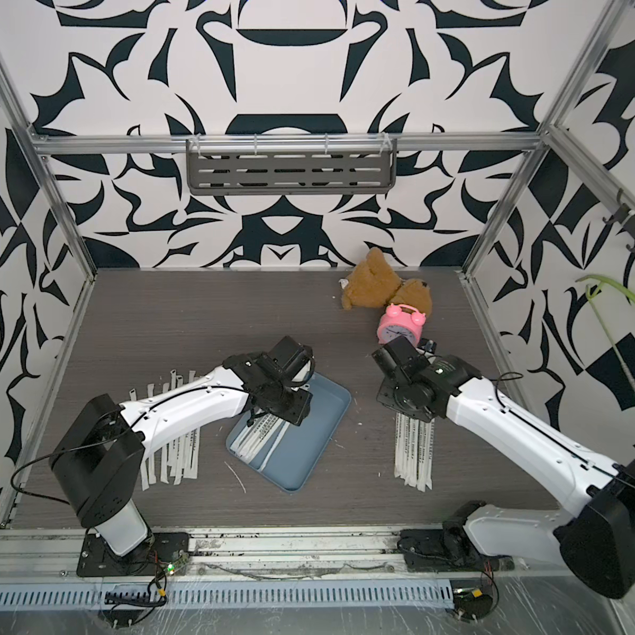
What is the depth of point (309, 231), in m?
1.168
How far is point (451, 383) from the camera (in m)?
0.560
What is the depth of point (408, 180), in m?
1.051
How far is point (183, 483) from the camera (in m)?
0.842
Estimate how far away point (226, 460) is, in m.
0.864
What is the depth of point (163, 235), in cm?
117.3
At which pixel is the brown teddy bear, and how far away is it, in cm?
(374, 283), 107.6 cm
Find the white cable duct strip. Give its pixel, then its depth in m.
(414, 592), 0.721 m
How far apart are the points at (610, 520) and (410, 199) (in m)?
0.864
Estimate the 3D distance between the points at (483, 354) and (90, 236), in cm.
114.0
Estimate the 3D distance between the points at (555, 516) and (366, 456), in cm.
39.7
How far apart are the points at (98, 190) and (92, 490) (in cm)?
84.5
